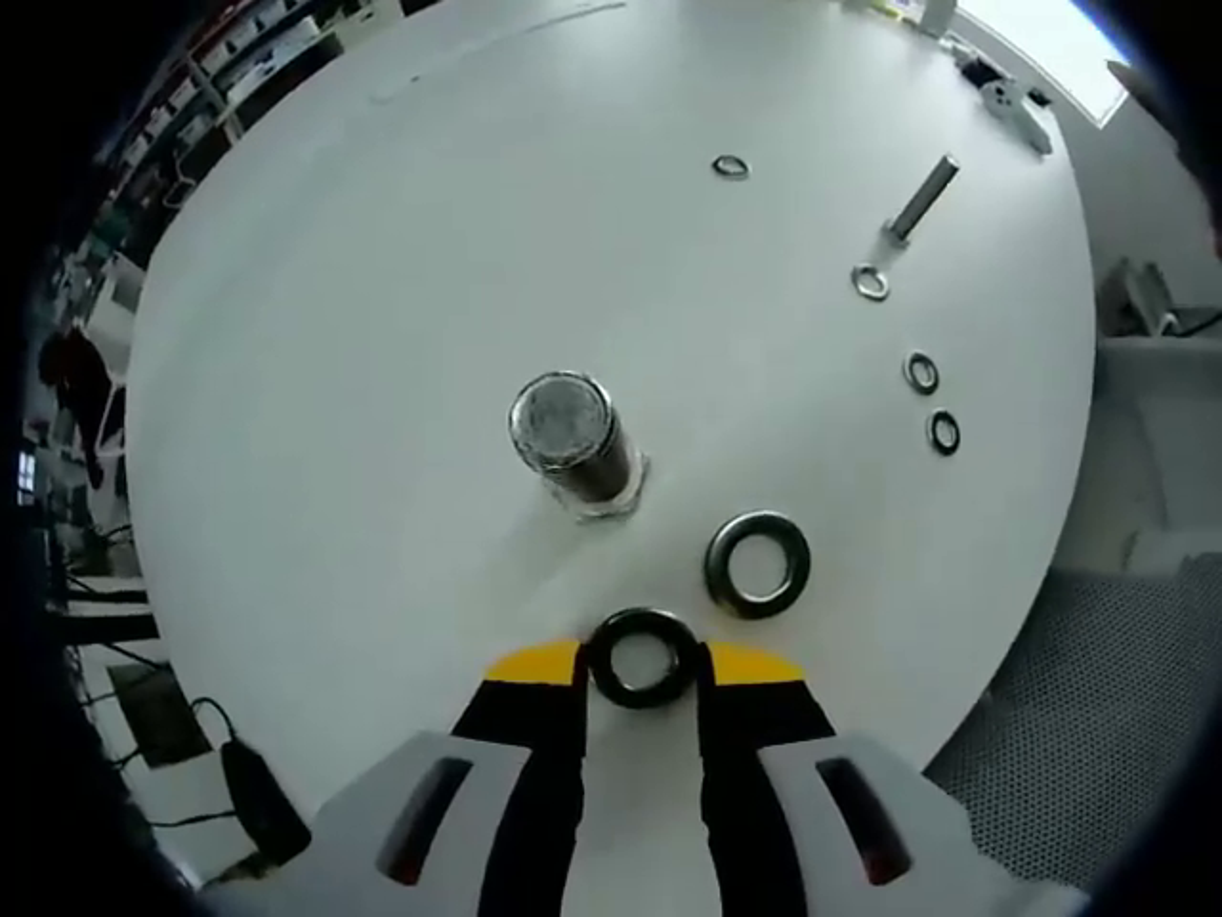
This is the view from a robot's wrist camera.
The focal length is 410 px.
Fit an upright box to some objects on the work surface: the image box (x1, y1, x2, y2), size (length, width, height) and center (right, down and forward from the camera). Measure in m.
1. small metal bolt: [508, 371, 647, 518], [0.023, 0.022, 0.067], [-0.004, 0.002, 0.102] m

